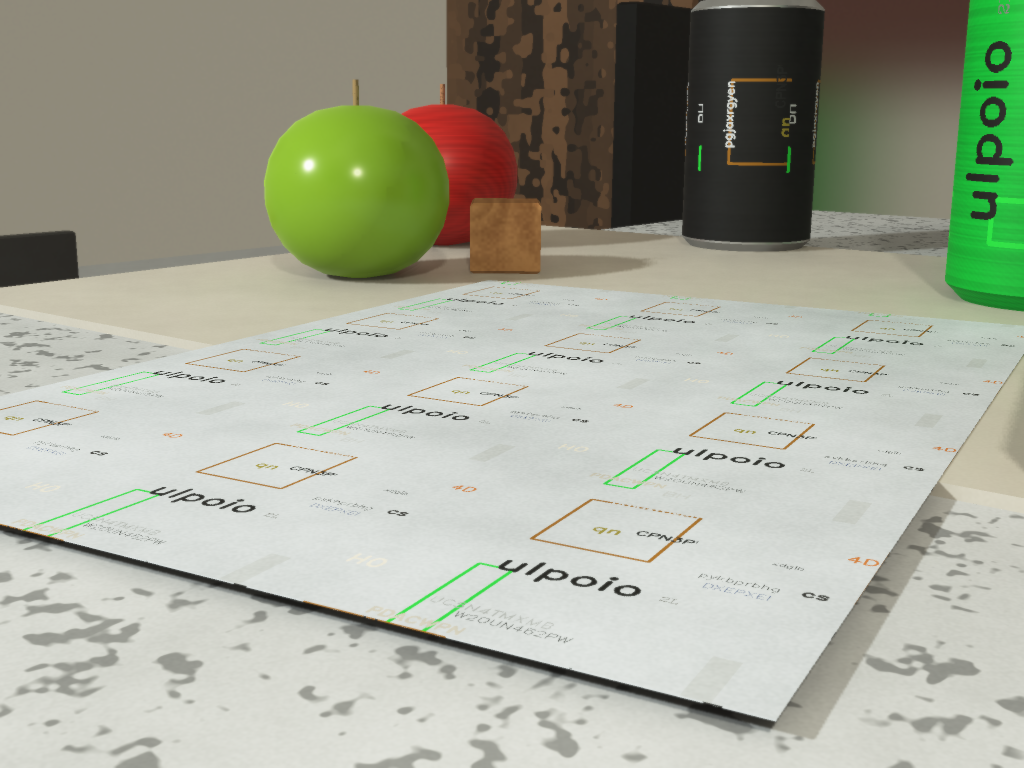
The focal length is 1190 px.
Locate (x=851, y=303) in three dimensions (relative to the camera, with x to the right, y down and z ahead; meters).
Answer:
(0.125, -0.030, 0.439)

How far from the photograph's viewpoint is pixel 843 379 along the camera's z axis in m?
0.313

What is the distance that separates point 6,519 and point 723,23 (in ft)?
1.516

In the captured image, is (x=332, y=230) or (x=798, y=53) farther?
(x=798, y=53)

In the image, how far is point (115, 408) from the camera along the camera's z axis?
27.7 cm

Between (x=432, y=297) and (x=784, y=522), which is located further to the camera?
(x=432, y=297)

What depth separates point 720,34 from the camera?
0.578 meters

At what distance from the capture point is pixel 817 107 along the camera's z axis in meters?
0.596

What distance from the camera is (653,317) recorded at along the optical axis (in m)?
0.404

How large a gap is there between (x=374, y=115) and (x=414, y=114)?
0.123 meters

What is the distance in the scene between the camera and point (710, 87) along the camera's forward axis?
0.586 meters

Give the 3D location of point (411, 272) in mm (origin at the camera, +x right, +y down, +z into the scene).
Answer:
(-43, -48, 512)

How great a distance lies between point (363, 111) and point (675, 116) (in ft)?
5.255

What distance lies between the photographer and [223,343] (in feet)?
1.163

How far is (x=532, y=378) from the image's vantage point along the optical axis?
31.2 centimetres

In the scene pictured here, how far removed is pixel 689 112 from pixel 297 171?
0.766ft

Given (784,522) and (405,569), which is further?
(784,522)
